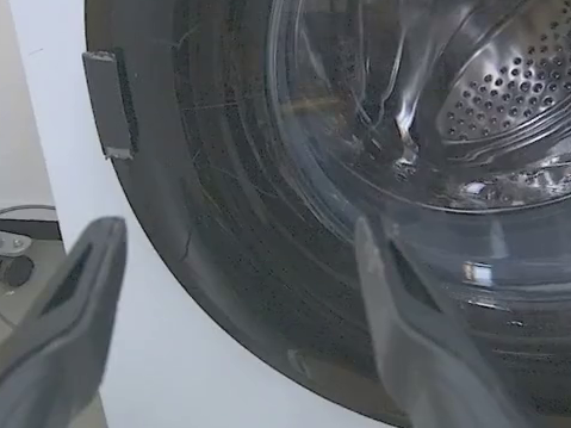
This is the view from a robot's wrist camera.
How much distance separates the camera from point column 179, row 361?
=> About 457 millimetres from the camera.
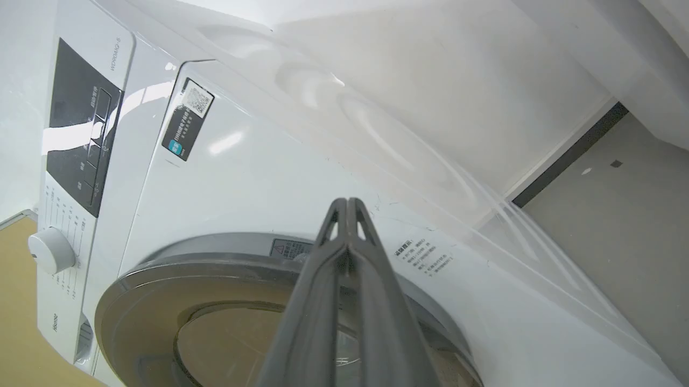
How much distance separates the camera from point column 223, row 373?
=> About 405 millimetres from the camera.
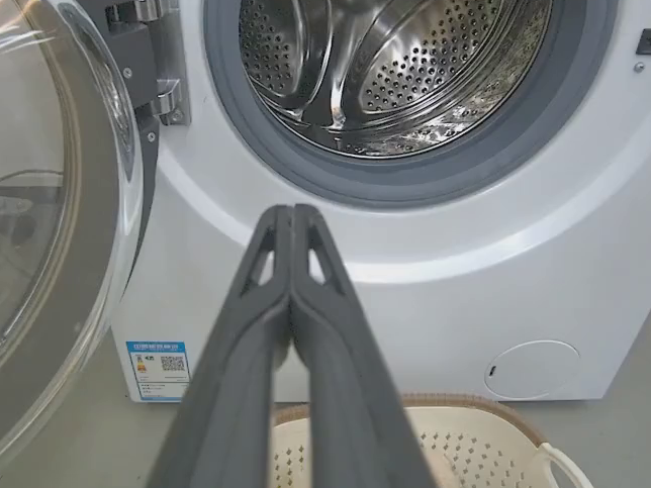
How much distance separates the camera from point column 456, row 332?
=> About 579 millimetres from the camera.
